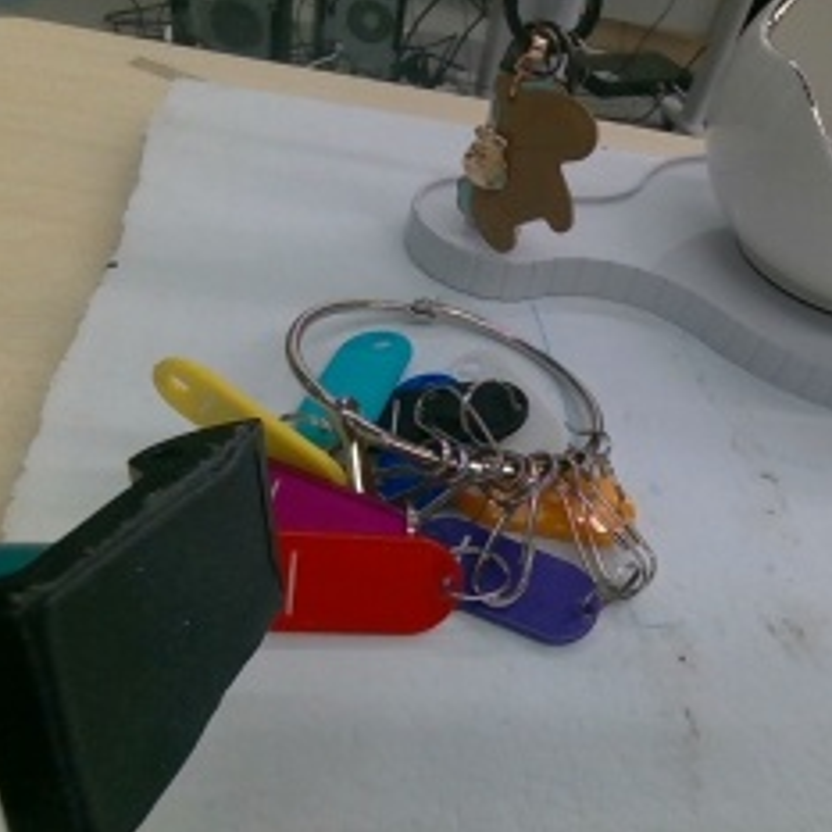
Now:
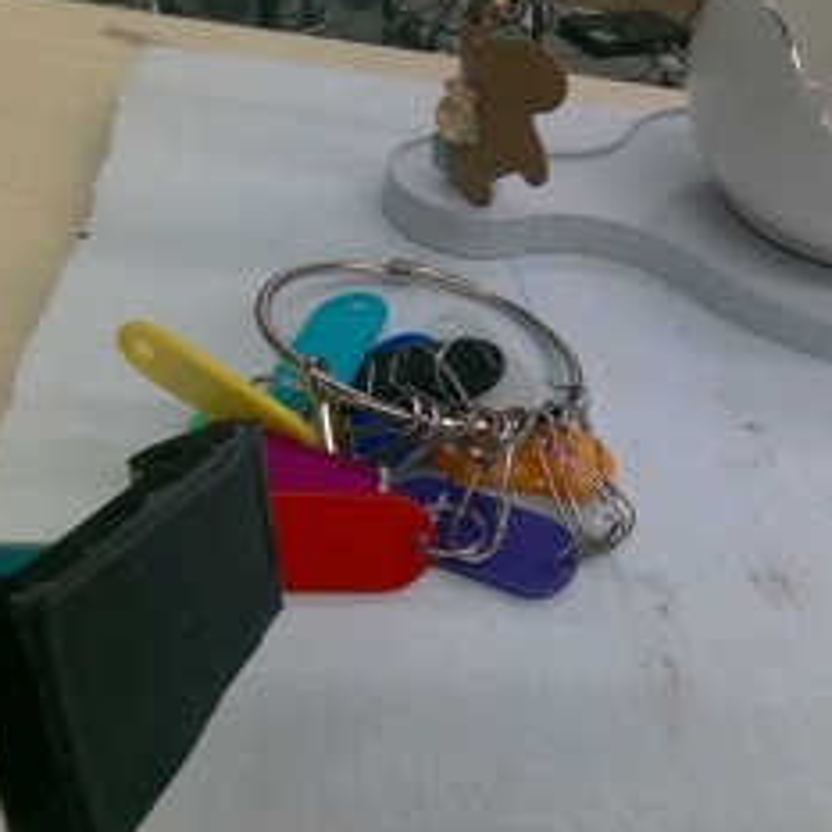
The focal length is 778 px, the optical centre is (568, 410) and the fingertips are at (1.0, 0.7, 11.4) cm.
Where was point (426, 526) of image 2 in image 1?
[450, 568]
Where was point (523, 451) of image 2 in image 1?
[546, 496]
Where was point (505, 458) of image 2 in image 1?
[529, 503]
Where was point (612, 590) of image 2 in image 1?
[632, 639]
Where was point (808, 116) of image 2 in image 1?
[827, 172]
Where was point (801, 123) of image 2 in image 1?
[819, 178]
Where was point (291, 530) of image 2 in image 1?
[317, 569]
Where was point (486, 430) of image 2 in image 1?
[512, 474]
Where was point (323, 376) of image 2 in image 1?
[352, 416]
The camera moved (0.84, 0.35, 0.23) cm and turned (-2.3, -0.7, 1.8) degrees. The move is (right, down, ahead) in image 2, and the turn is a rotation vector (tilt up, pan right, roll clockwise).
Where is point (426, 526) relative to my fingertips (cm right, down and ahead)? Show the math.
In image 1: (450, 568)
Lens distortion: small
With the camera's turn undone = (450, 568) rotated by (2.3, 0.7, -1.8) degrees = (465, 539)
Disparity in x = 465 - 426 = 39 px
Pixels from centre = 465 - 568 = -103 px
Depth = (focal length * move right - pixels from centre * move ahead) / disparity = (778 * 0.84 - (-103) * 0.23) / 39 = (653.52 - (-23.69)) / 39 = 677.21 / 39 = 17.4 cm
Right of the camera = (x - centre x) * depth / focal length = (426 - 568) * 17.4 / 778 = -3.2 cm
Down from the camera = (y - centre y) * depth / focal length = (526 - 410) * 17.4 / 778 = 2.6 cm
Offset = (right, down, depth) - fingertips = (-3.2, 2.6, 17.4) - (1.0, 0.7, 11.4) = (-4.2, 1.9, 6.0) cm
If I closed now, would that point be between the fingertips? no
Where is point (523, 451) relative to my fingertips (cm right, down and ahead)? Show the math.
In image 1: (546, 496)
Lens distortion: small
With the camera's turn undone = (546, 496) rotated by (2.3, 0.7, -1.8) degrees = (558, 465)
Disparity in x = 558 - 523 = 35 px
Pixels from centre = 558 - 568 = -10 px
Depth = (focal length * move right - pixels from centre * move ahead) / disparity = (778 * 0.84 - (-10) * 0.23) / 35 = (653.52 - (-2.3)) / 35 = 655.82 / 35 = 18.7 cm
Right of the camera = (x - centre x) * depth / focal length = (523 - 568) * 18.7 / 778 = -1.1 cm
Down from the camera = (y - centre y) * depth / focal length = (451 - 410) * 18.7 / 778 = 1.0 cm
Offset = (right, down, depth) - fingertips = (-1.1, 1.0, 18.7) - (1.0, 0.7, 11.4) = (-2.1, 0.3, 7.3) cm
If I closed now, would that point be between the fingertips? no
